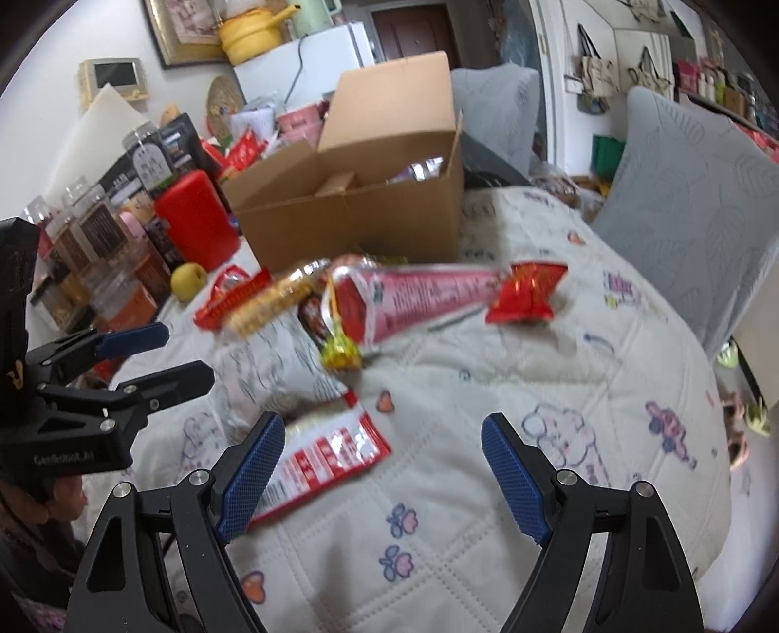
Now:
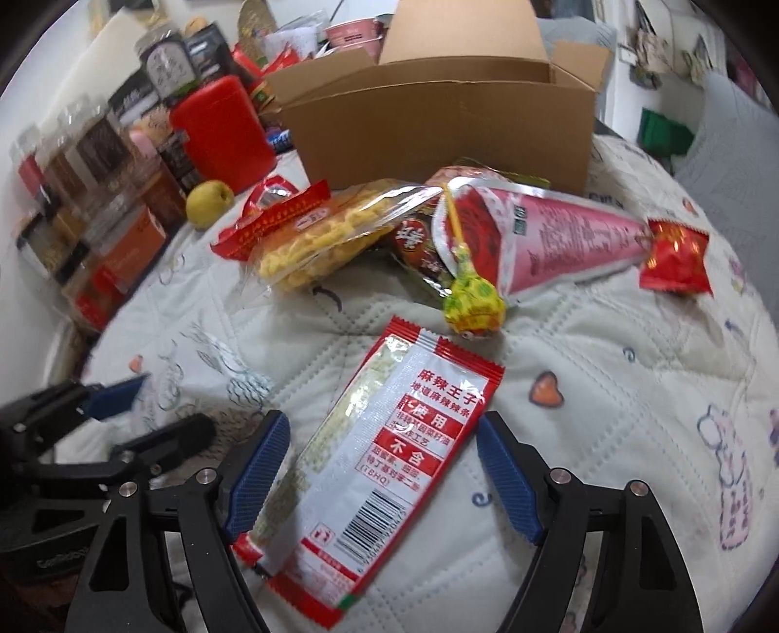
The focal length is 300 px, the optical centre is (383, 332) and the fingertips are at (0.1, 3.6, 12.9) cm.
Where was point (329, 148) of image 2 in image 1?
[269, 241]
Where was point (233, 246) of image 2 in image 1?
[207, 320]
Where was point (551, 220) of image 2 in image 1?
[402, 288]
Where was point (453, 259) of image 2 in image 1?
[332, 325]
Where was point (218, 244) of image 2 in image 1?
[196, 319]
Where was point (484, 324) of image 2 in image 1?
[343, 365]
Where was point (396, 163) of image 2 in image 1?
[314, 251]
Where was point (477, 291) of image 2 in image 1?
[338, 345]
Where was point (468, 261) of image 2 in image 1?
[339, 326]
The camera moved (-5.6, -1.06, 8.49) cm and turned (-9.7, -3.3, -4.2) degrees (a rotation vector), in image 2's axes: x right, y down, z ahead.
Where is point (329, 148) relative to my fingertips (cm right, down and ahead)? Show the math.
Match in image 1: (269, 241)
Lens distortion: too large to triangulate
Depth ≈ 20.2 cm
Right of the camera ≈ -4.2 cm
Down from the camera ≈ -14.5 cm
From the fingertips = (right, down, depth) - fingertips = (-4.2, -14.5, 20.2) - (0.1, 3.6, 12.9) = (-4.3, -18.1, 7.3) cm
Is that point where the fingertips would close? no
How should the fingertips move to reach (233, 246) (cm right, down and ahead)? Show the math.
Match in image 1: (207, 320)
Lens distortion: too large to triangulate
Depth ≈ 18.4 cm
Right of the camera ≈ -10.4 cm
Down from the camera ≈ -6.0 cm
From the fingertips = (right, down, depth) - fingertips = (-10.4, -6.0, 18.4) - (0.1, 3.6, 12.9) = (-10.5, -9.6, 5.5) cm
Is that point where the fingertips would close? no
